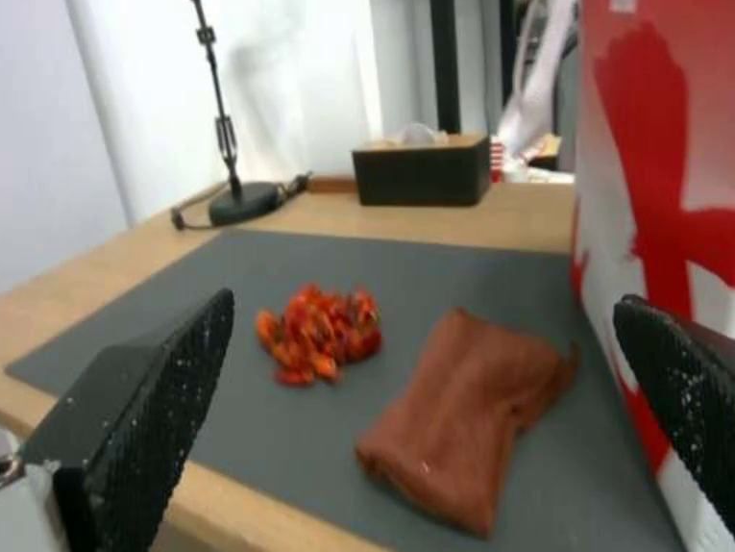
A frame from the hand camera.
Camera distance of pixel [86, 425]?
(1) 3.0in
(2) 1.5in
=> (1)
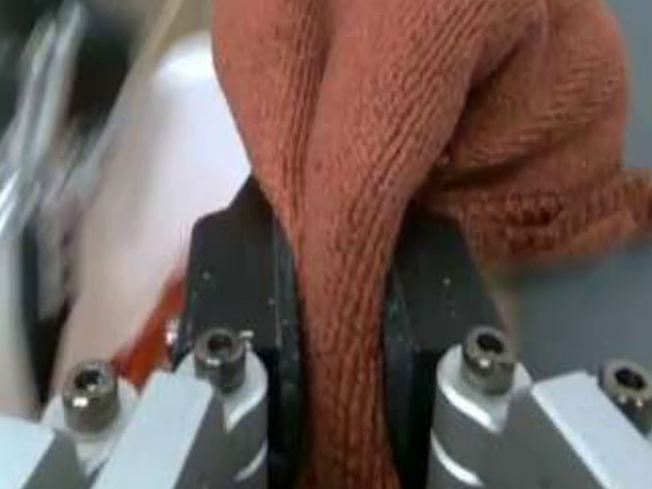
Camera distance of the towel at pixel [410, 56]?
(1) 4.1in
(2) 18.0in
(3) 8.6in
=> (1)
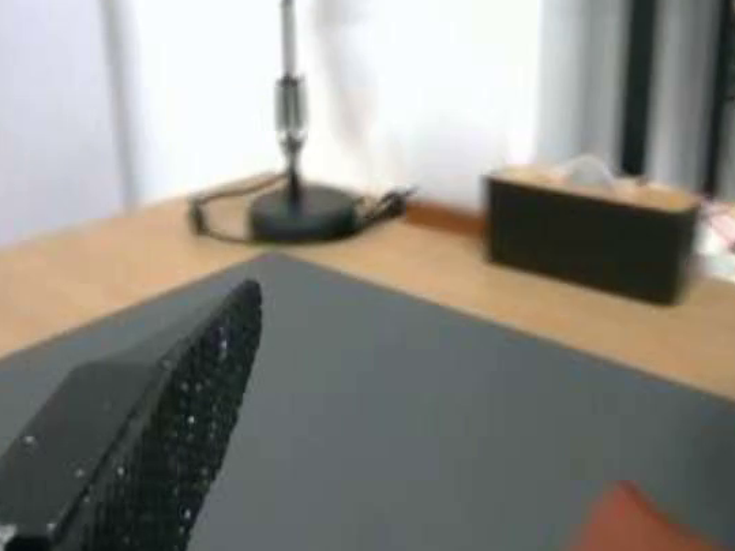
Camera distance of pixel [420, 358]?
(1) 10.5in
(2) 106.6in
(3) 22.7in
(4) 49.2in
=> (3)
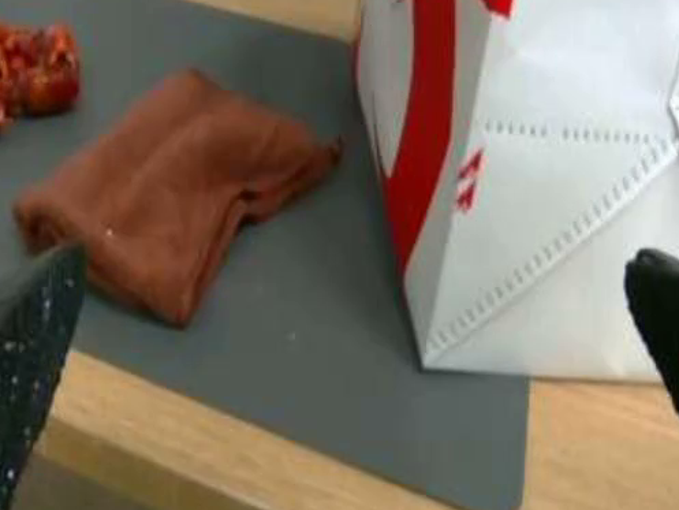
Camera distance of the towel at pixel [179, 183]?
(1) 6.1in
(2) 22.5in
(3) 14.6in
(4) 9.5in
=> (3)
